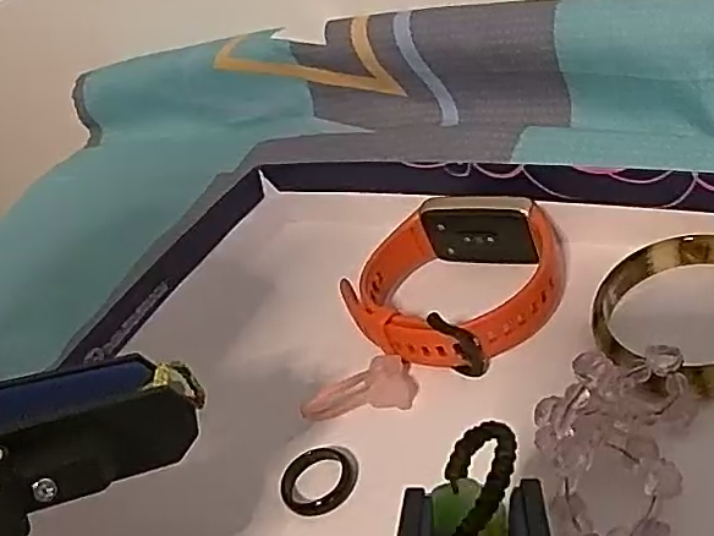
1. Applying a synthetic depth-of-field filter focused right near the lens, which would lose less detail, the green bead located at (450, 503) or the watch?
A: the green bead
B: the watch
A
2. Suppose the watch and the green bead located at (450, 503) traded spots. Would the watch then be farther from the camera than the green bead located at (450, 503)?
A: no
B: yes
A
3. Which of the watch or the green bead located at (450, 503) would a wiper moving upward from the image's bottom border reach sooner?
A: the green bead
B: the watch
A
